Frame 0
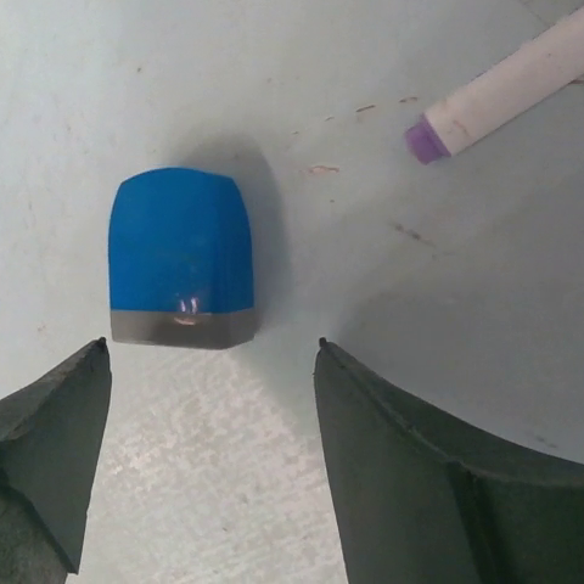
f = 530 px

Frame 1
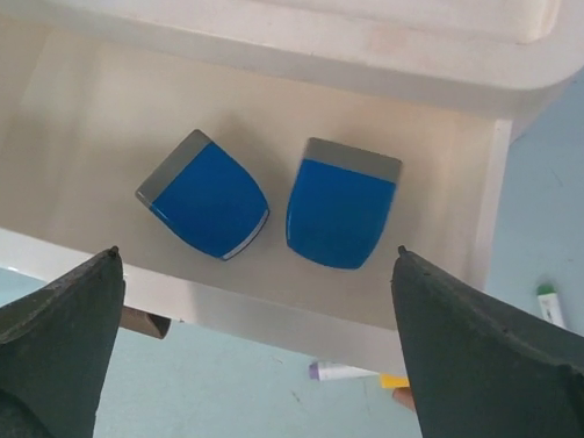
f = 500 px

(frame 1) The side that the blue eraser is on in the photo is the left.
